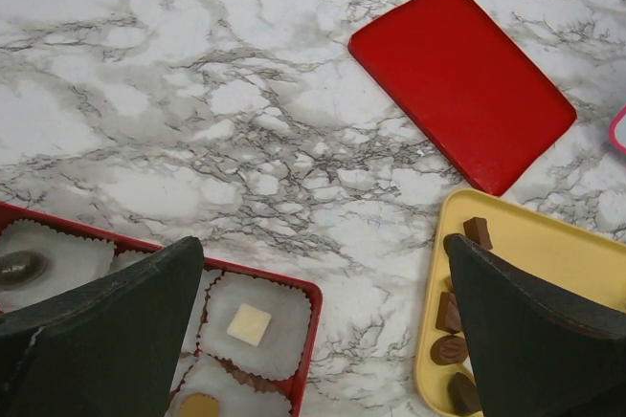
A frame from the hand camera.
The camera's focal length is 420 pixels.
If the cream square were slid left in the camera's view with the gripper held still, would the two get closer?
No.
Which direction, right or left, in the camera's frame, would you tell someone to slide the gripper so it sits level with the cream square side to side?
Left.
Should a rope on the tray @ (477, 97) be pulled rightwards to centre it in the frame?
No.
